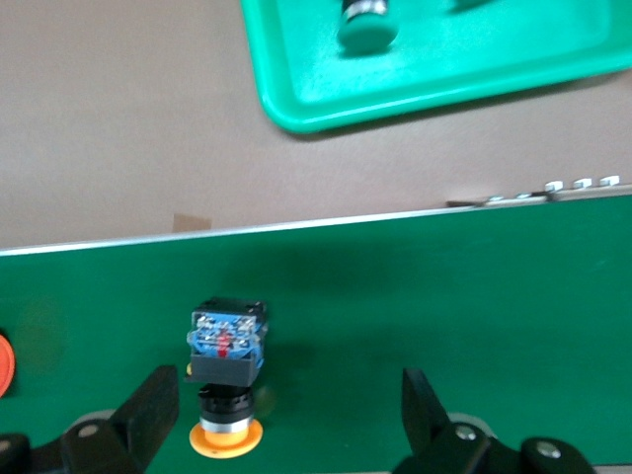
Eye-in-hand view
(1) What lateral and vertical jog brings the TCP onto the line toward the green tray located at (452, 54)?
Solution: 10.3 cm to the right and 17.2 cm up, then it's aligned.
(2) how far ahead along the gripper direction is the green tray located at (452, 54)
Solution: I'd say 11.3 cm.
